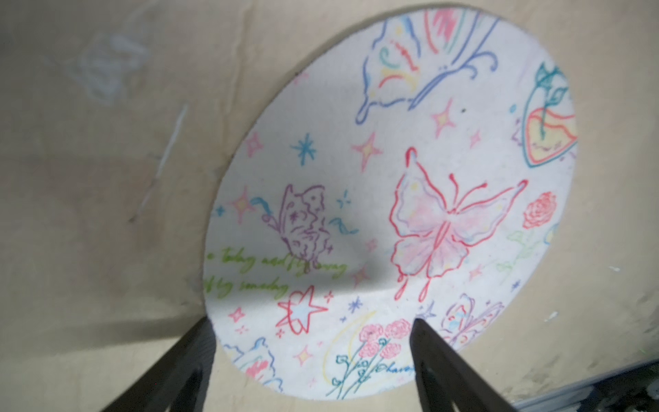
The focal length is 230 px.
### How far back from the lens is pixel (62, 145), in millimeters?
Depth: 62 mm.

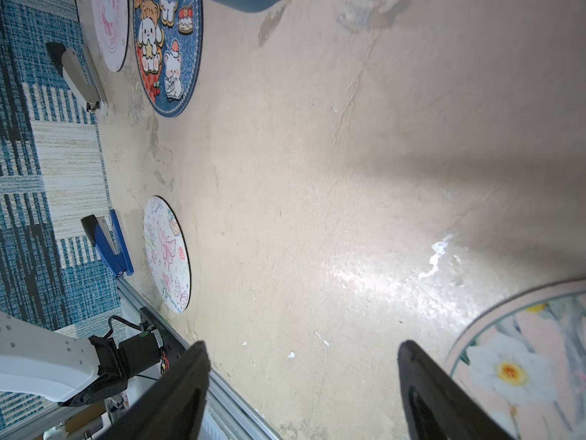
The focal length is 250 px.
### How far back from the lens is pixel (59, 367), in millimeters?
Depth: 335 mm.

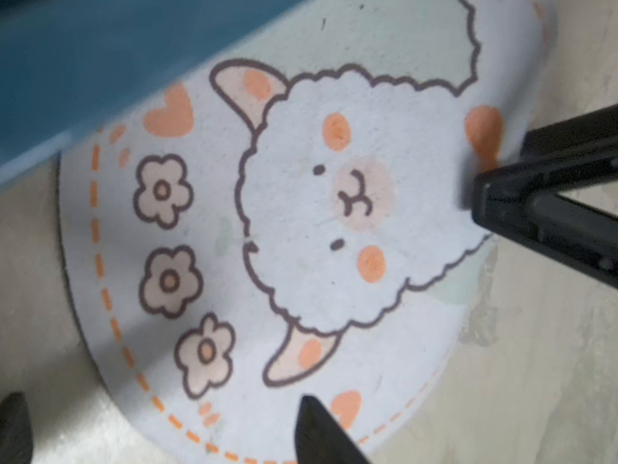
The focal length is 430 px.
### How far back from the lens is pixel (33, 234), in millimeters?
Depth: 80 mm.

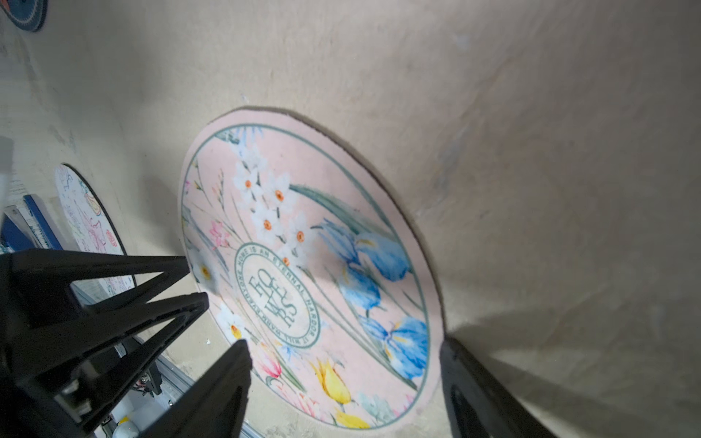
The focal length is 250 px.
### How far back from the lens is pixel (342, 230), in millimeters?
Depth: 101 mm.

